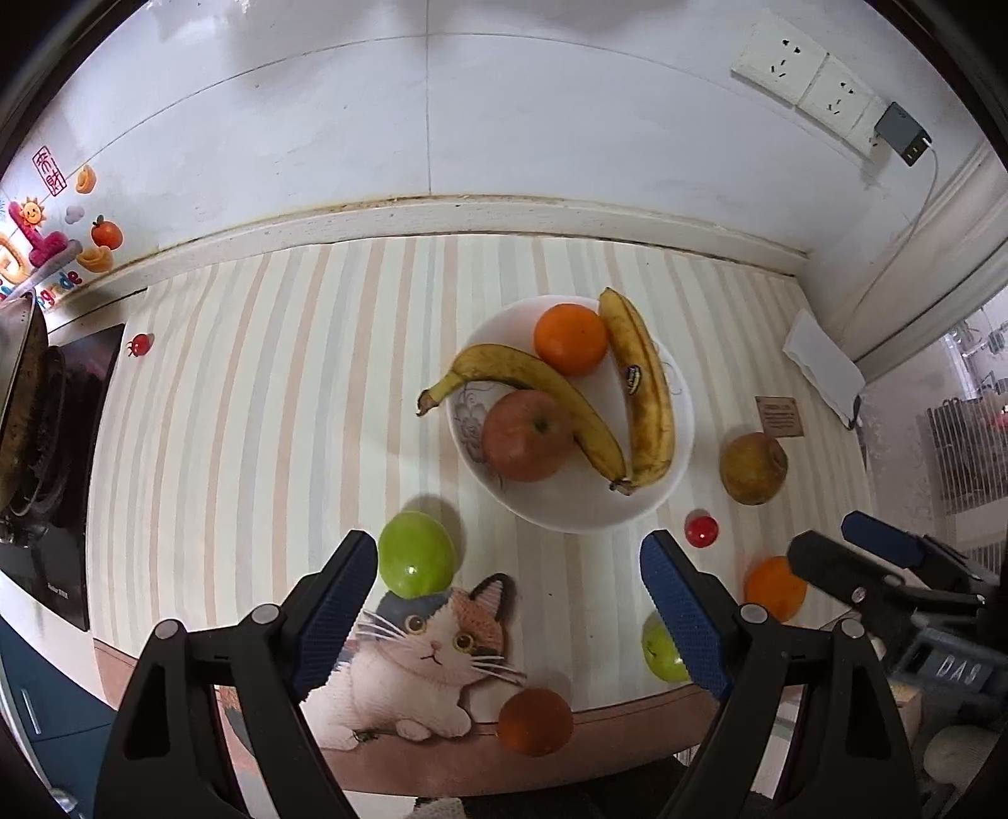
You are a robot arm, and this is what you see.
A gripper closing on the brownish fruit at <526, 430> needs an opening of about 6.1cm.
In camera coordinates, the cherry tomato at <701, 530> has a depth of 28.1cm.
